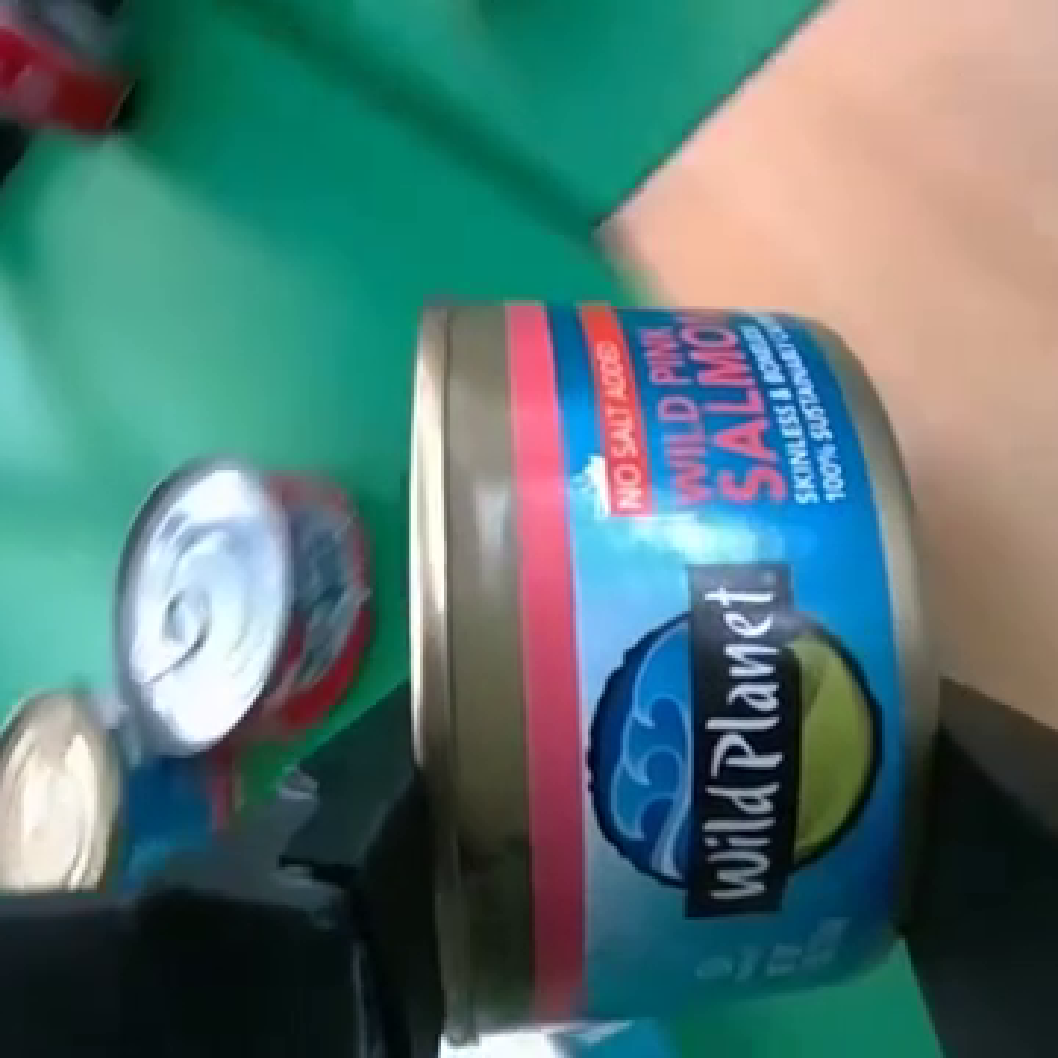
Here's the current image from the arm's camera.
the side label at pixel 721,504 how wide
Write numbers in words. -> three centimetres
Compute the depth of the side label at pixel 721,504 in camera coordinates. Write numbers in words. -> nine centimetres
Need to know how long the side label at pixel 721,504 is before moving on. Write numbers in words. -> seven centimetres
